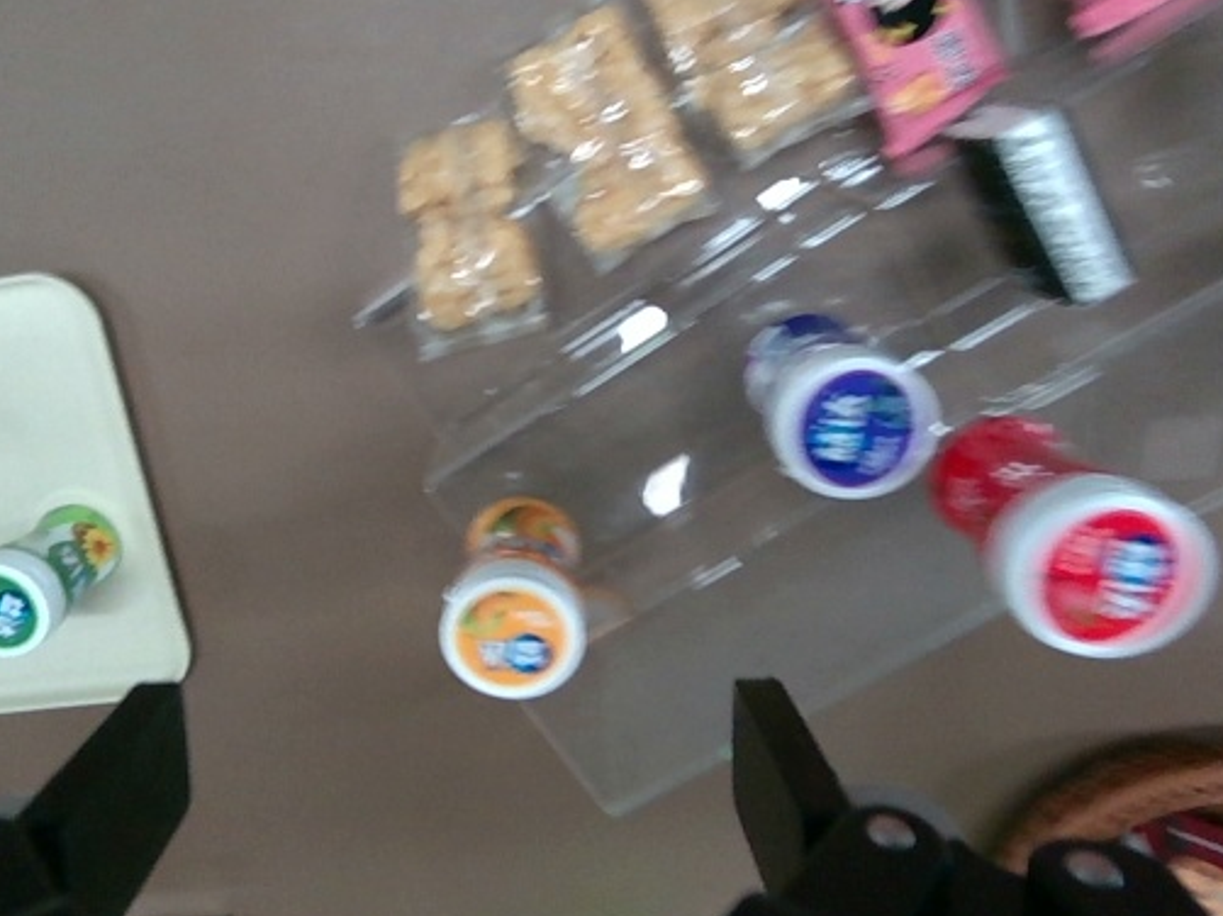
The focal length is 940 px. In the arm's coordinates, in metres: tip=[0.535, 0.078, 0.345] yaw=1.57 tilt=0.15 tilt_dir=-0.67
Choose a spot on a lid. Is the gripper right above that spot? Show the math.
Lid: at (1104, 566)
Where the gripper would land: (575, 300)
Error right in the image ≈ 0.168 m
Error up in the image ≈ -0.041 m
Image right, in the arm's axes = (cos(yaw), sin(yaw)) = (cos(1.57), sin(1.57)) = (0.001, 1.000)
Image up, in the arm's axes = (-sin(yaw), cos(yaw)) = (-1.000, 0.001)
Move = error right × image right + error up × image up = 0.168 × (0.001, 1.000) + (-0.041) × (-1.000, 0.001) = (0.041, 0.168) m
Goal = tip + move = (0.535, 0.078) + (0.041, 0.168) = (0.576, 0.246) m
Distance to move = √(0.041² + 0.168²) = 0.173 m
Lined up (within 0.02 m)? 0.173 ≥ 0.02, so no
